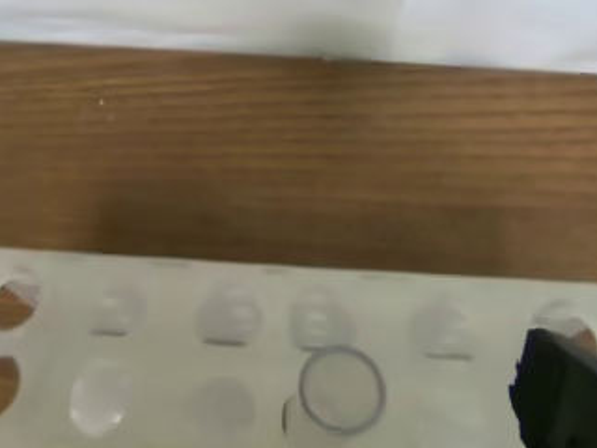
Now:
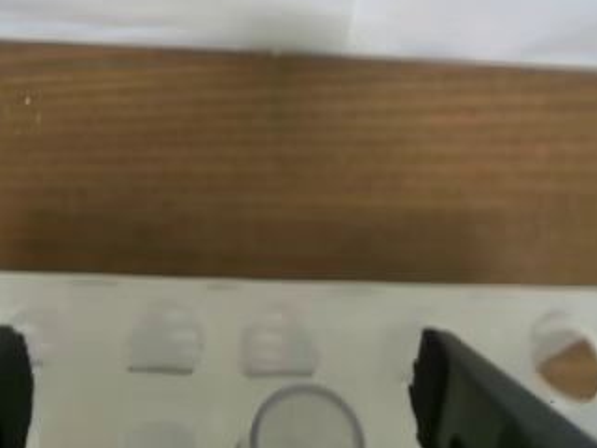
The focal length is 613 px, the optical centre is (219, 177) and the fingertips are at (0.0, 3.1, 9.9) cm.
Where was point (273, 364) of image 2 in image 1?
[319, 339]
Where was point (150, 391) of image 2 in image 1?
[215, 356]
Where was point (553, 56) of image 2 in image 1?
[589, 64]
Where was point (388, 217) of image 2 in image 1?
[426, 212]
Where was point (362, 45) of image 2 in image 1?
[406, 52]
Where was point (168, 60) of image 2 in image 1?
[229, 65]
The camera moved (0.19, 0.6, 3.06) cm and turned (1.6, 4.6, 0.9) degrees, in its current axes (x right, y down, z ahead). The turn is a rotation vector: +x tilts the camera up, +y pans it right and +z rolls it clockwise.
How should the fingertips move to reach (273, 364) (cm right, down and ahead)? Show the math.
In image 1: (319, 339)
Lens distortion: small
With the camera's turn undone = (319, 339) rotated by (-1.6, -4.6, -0.9) degrees = (272, 355)
Parallax in y = 355 − 364 = -9 px, too small to triangulate
Depth ≈ 13.5 cm
Right of the camera = (x − centre x) × depth ÷ focal length = (273 − 219) × 13.5 ÷ 613 = 1.2 cm
Down from the camera = (y − centre y) × depth ÷ focal length = (364 − 177) × 13.5 ÷ 613 = 4.1 cm
From the fingertips = (right, down, depth) − fingertips = (1.2, 4.1, 13.5) − (0.0, 3.1, 9.9) = (1.2, 1.0, 3.6) cm
Would the fingertips close on that exact spot? no
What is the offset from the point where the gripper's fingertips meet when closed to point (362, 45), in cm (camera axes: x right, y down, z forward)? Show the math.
In image 1: (406, 52)
Lens distortion: small
With the camera's turn undone = (406, 52) rotated by (-1.6, -4.6, -0.9) degrees = (351, 70)
Parallax in y = 70 − 45 = 25 px
Pixels from centre = 70 − 177 = -107 px
Depth = (focal length × move down − pixels from centre × move ahead) ÷ parallax = (613 × 0.6 − (-107) × 3.06) ÷ 25 = (367.8 − (-327.42)) ÷ 25 = 695.22 ÷ 25 = 27.8 cm
Right of the camera = (x − centre x) × depth ÷ focal length = (362 − 219) × 27.8 ÷ 613 = 6.5 cm
Down from the camera = (y − centre y) × depth ÷ focal length = (45 − 177) × 27.8 ÷ 613 = -6.0 cm
From the fingertips = (right, down, depth) − fingertips = (6.5, -6.0, 27.8) − (0.0, 3.1, 9.9) = (6.5, -9.1, 17.9) cm
Would the fingertips close on that exact spot? no
